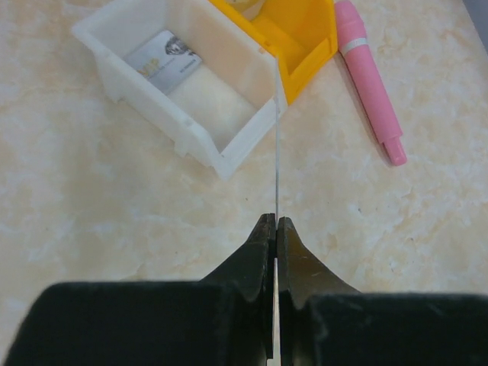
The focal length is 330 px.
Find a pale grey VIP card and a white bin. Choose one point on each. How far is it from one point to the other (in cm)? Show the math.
Pale grey VIP card: at (163, 60), depth ~ 36.6 cm
White bin: at (214, 114), depth ~ 37.9 cm
Offset in the image plane ~ 8.0 cm
Depth offset = 37.9 - 36.6 = 1.3 cm
Total distance = sqrt(offset in the image plane**2 + depth offset**2) = sqrt(8.0**2 + 1.3**2) = 8.1 cm
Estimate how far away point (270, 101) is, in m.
0.358
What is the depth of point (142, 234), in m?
0.322
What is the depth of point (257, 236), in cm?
11.4
